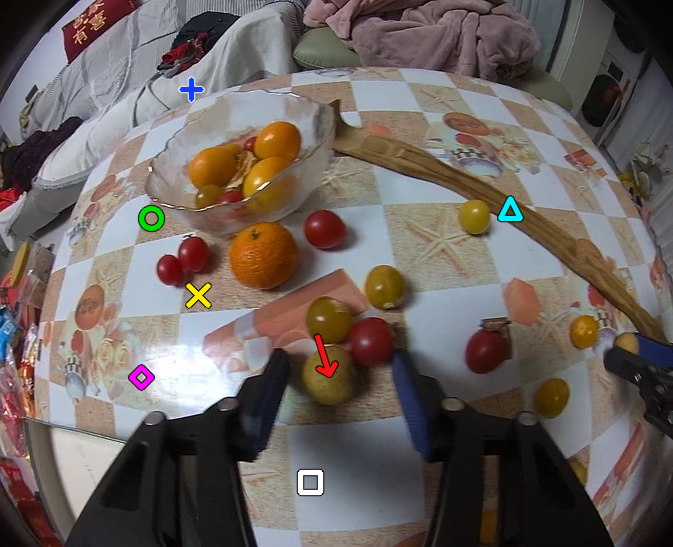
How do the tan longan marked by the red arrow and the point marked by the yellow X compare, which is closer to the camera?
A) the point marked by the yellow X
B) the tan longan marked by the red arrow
B)

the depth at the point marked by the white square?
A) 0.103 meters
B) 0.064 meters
A)

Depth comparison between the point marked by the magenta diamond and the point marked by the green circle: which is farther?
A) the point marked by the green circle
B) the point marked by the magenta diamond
A)

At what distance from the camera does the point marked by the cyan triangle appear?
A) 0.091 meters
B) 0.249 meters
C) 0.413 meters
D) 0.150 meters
D)

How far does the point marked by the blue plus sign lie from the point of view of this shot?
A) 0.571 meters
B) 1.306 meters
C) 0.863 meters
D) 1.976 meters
A)

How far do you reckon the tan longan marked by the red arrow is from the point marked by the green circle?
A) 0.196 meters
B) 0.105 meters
A)

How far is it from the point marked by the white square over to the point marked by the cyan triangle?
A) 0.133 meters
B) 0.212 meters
B)

